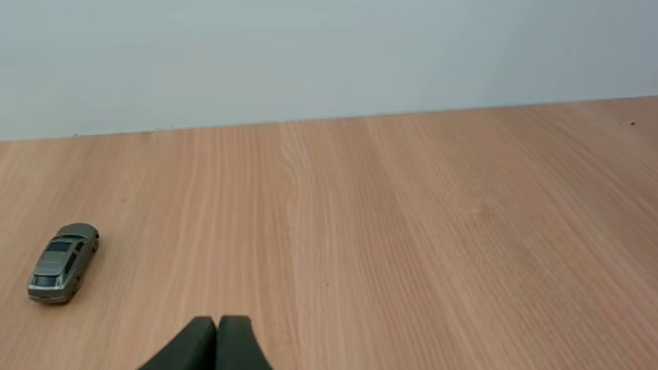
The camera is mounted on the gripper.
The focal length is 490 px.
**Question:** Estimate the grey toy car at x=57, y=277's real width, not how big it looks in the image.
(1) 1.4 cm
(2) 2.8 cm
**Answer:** 2

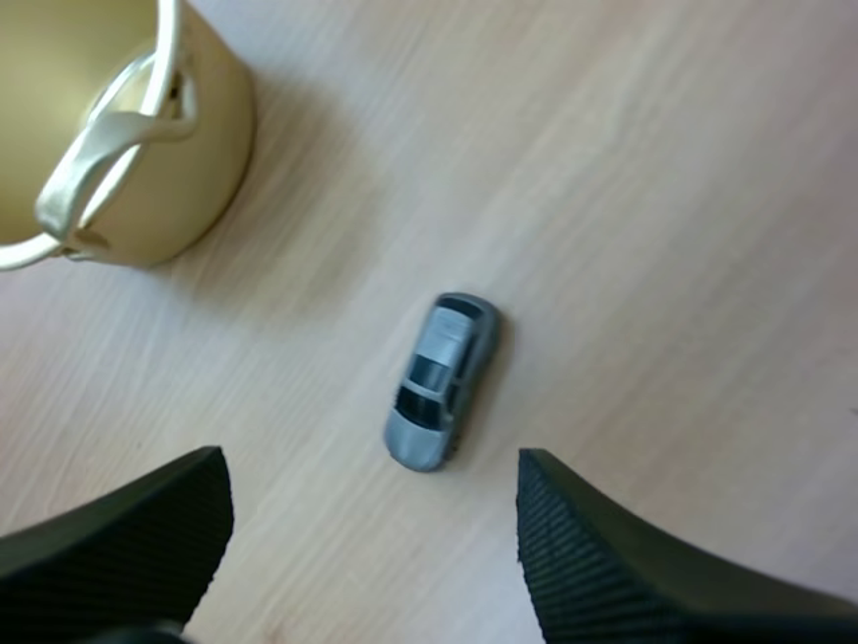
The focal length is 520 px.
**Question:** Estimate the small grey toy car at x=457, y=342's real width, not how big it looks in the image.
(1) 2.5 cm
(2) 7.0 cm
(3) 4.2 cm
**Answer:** 1

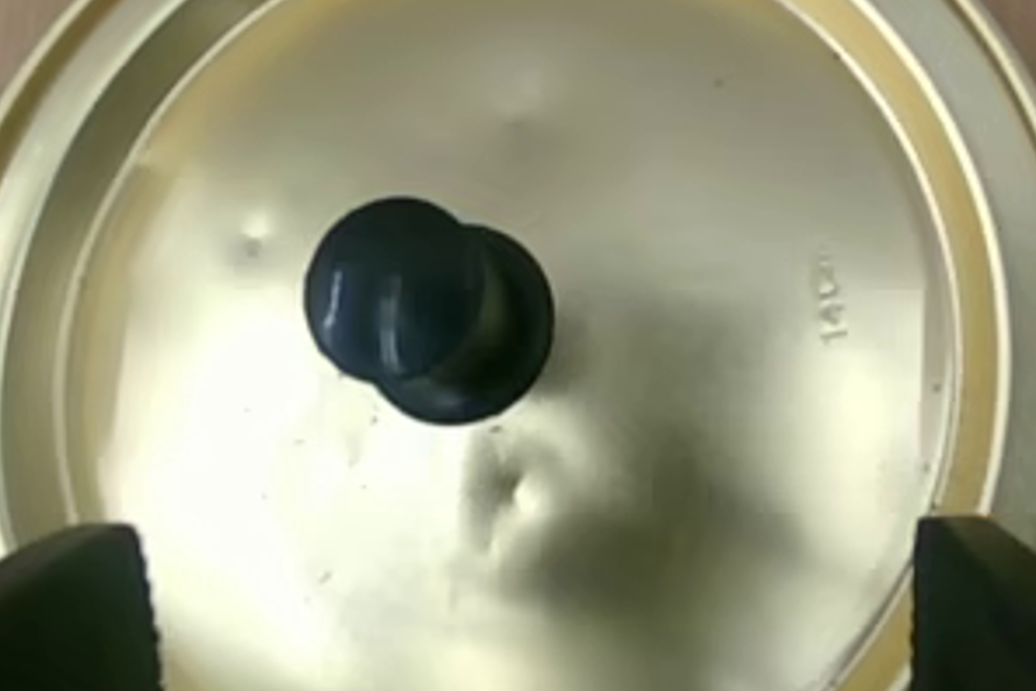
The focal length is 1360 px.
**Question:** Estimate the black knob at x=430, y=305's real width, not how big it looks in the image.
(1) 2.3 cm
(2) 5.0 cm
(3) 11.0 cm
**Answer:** 1

